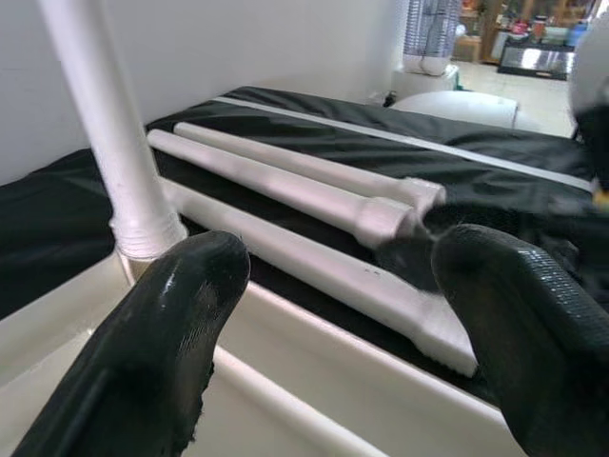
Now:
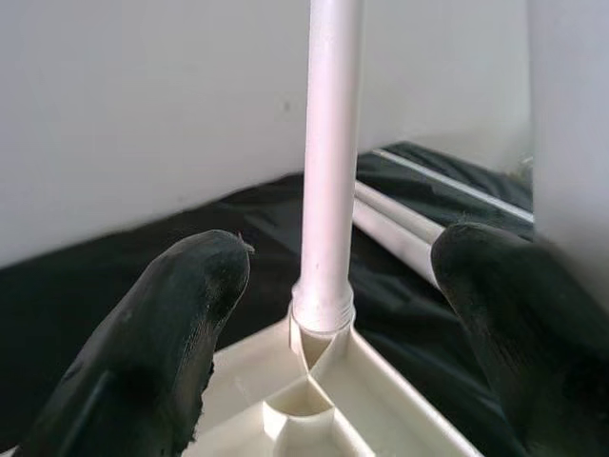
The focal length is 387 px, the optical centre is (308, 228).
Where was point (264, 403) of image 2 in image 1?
hidden
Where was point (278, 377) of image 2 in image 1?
hidden
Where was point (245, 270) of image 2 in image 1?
on the gripper
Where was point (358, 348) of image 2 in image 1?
hidden
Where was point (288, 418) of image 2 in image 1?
hidden
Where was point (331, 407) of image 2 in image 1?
hidden
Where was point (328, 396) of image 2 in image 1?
hidden
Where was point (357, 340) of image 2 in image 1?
hidden
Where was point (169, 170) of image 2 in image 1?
out of view
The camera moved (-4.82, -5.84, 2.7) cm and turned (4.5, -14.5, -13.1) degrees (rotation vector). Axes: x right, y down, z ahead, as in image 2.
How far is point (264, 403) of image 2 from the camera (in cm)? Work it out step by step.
Match in image 1: hidden, so can't triangulate
Estimated depth ≈ 27.2 cm
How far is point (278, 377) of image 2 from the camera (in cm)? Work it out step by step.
Match in image 1: hidden, so can't triangulate
Estimated depth ≈ 29.5 cm
